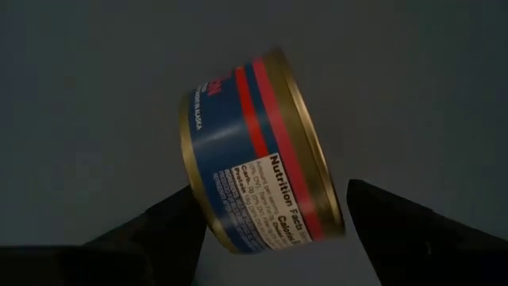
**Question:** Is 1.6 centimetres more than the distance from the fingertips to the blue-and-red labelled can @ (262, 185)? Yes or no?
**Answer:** No.

